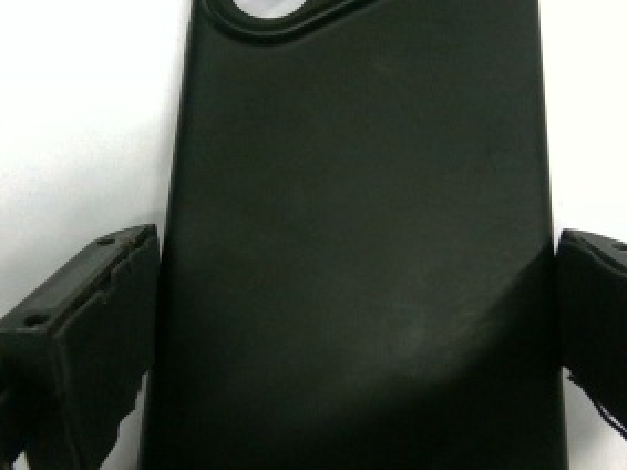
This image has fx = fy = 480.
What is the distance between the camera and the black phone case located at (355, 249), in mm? Depth: 85 millimetres.
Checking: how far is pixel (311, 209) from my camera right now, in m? Estimated at 0.086 metres.
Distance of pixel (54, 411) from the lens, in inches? I'd estimate 2.4 inches.
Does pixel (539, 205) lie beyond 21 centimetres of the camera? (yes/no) No.
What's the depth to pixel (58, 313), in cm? It's about 6.0 centimetres away.
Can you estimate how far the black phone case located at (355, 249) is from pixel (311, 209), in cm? My estimate is 1.1 centimetres.
